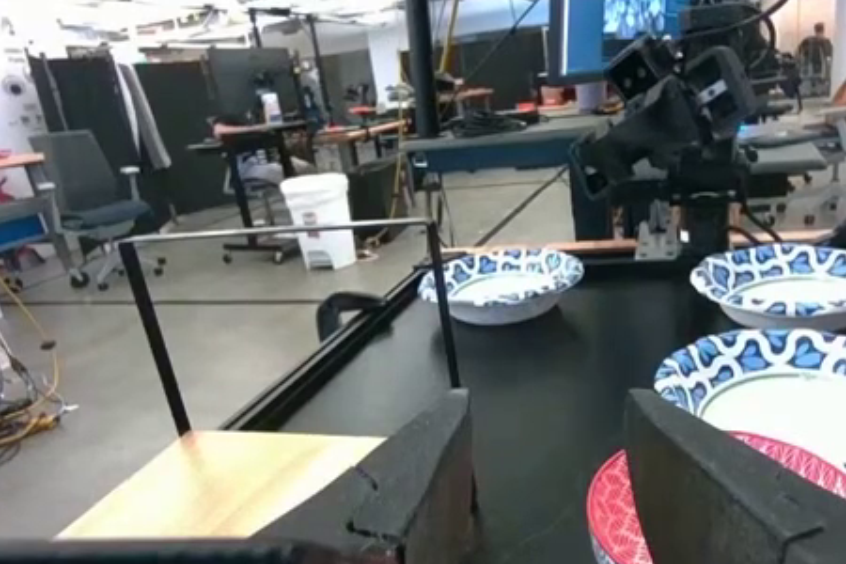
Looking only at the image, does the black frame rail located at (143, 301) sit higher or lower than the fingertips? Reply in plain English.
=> The black frame rail located at (143, 301) is higher in the image.
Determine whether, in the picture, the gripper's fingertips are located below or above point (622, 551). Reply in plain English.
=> The gripper's fingertips appear above point (622, 551) in the picture.
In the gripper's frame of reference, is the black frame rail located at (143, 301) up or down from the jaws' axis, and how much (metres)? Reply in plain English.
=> For the arm to point straight at the black frame rail located at (143, 301), its up/down shift in gripper coordinates is 0.072 m down.
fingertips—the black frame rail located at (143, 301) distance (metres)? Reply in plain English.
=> Measured from the fingertips, the black frame rail located at (143, 301) is 0.363 m away.
